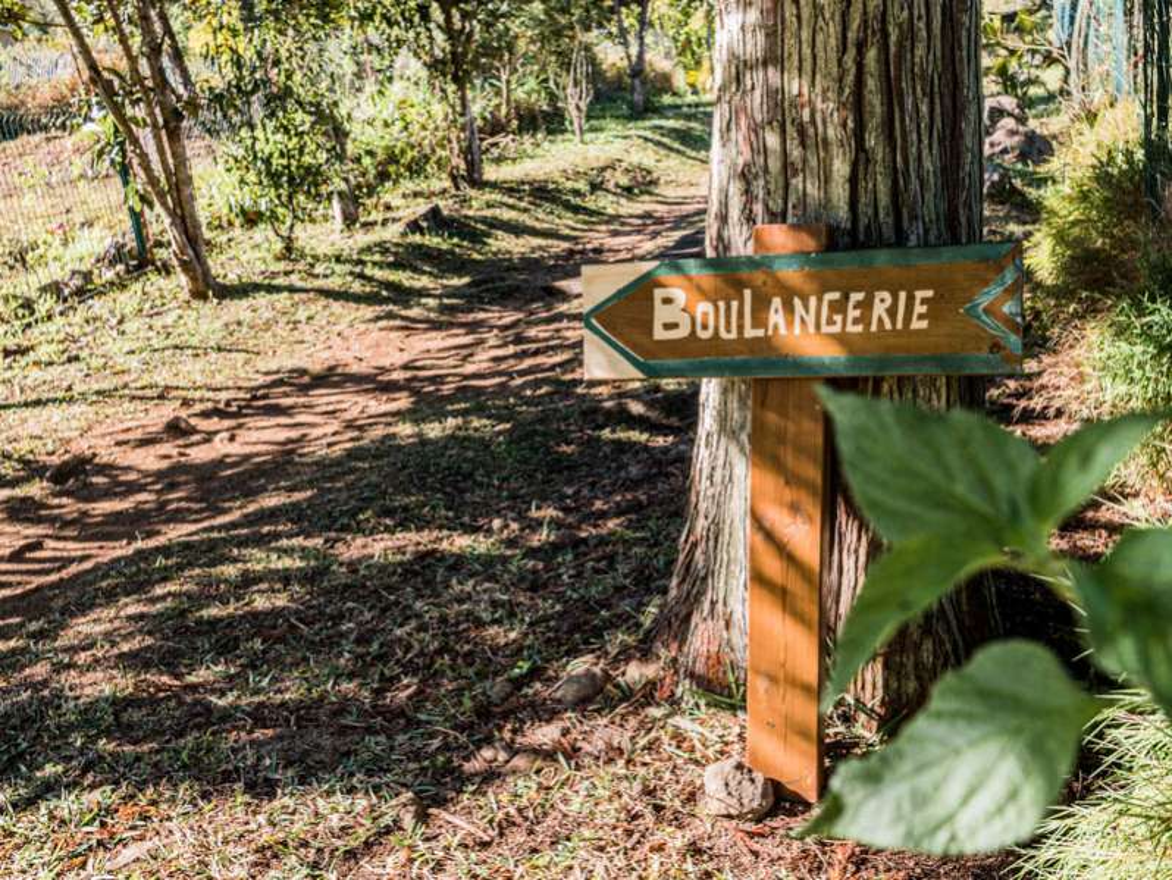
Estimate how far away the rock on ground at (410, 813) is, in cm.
242.2
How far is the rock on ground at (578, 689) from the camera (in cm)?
275.2
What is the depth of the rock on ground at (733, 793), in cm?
223.6
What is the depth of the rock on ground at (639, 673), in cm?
274.8
